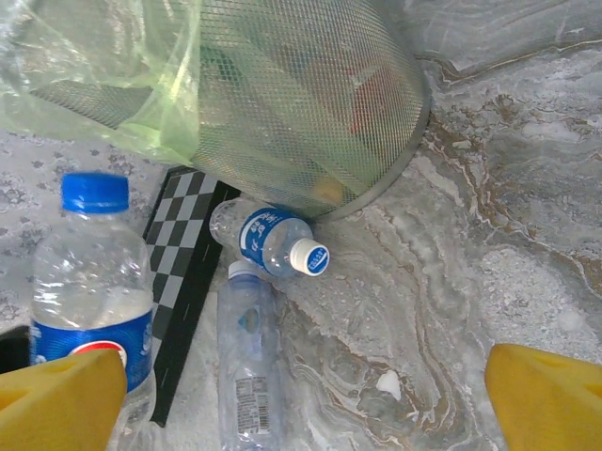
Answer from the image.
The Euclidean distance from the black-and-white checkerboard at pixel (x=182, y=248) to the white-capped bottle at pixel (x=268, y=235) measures 20.0 centimeters.
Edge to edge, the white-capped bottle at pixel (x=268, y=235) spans 5.8 centimeters.
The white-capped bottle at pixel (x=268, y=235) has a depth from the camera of 34.2 centimeters.
